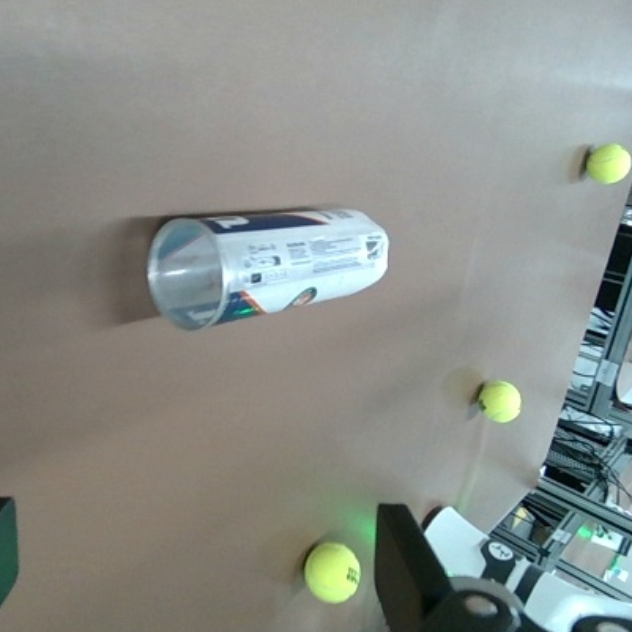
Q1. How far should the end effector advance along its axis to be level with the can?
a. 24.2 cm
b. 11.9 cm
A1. a

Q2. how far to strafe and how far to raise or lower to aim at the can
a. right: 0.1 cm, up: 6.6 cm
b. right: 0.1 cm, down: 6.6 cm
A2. a

